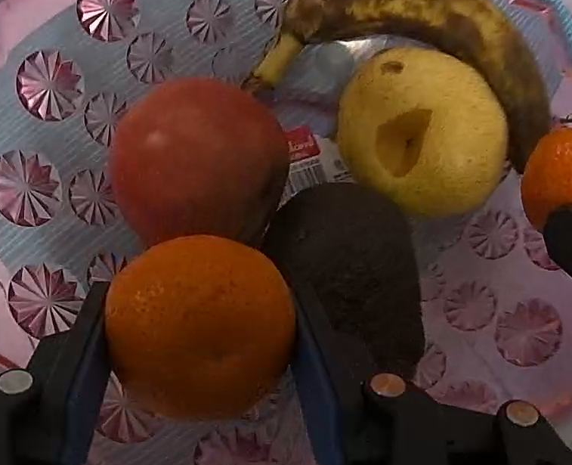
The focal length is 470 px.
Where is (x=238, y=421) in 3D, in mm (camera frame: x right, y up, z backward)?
(-14, -66, -153)

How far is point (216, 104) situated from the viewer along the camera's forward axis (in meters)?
0.145

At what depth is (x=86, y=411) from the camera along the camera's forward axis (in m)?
0.079

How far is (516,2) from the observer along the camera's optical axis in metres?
0.180

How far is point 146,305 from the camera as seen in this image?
0.293 ft

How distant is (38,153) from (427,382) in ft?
0.561

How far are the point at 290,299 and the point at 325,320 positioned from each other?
0.010 meters

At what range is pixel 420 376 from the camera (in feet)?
0.564

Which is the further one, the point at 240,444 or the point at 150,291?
the point at 240,444

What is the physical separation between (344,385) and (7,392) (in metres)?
0.061

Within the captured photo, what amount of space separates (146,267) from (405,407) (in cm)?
5.9

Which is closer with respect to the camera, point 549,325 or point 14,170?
point 14,170

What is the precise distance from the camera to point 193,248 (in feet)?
0.323

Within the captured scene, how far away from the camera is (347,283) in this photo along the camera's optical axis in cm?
14.6

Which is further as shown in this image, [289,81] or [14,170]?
[289,81]

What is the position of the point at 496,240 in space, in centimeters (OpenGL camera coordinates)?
(9.4, -0.6, -19.2)

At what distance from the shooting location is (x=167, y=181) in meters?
0.139

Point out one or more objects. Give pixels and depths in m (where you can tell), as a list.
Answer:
- red apple (193,158): 0.139 m
- pink glass fruit tray (45,29)
- yellow pear (420,131): 0.161 m
- brown-spotted banana (415,2): 0.172 m
- dark avocado (348,271): 0.147 m
